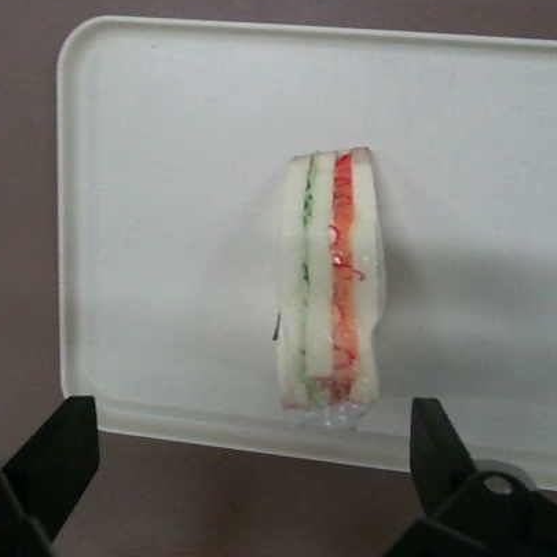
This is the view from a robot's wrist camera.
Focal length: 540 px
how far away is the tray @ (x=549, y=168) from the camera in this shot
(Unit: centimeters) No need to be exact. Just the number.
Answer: 31
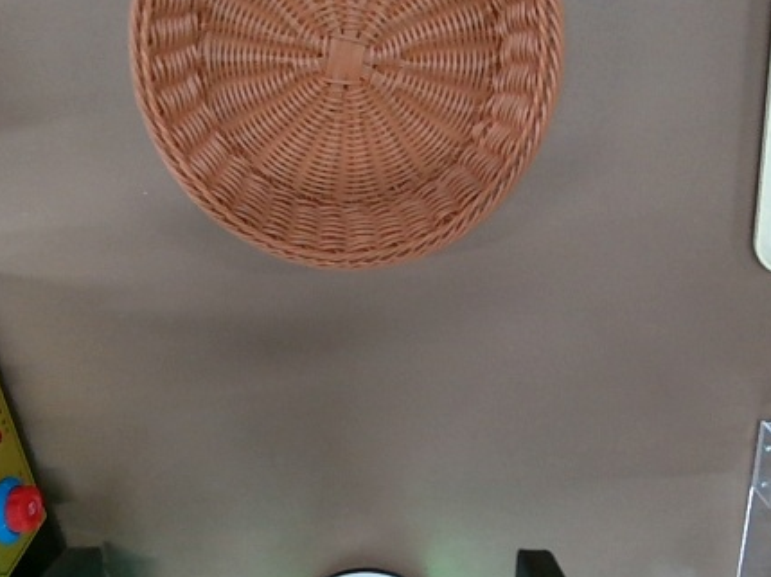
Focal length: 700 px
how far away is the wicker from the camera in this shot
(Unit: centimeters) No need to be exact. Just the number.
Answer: 51
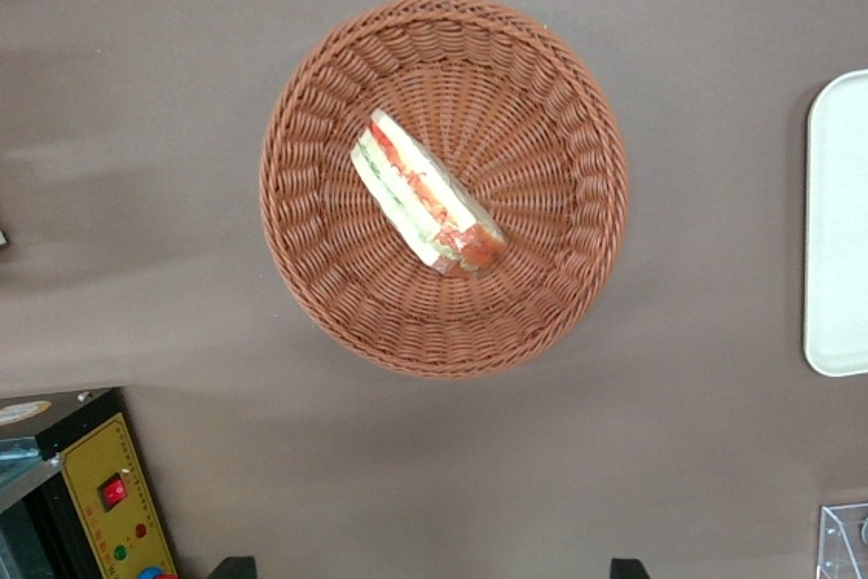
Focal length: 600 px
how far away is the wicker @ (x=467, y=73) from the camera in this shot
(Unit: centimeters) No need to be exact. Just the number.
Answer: 48
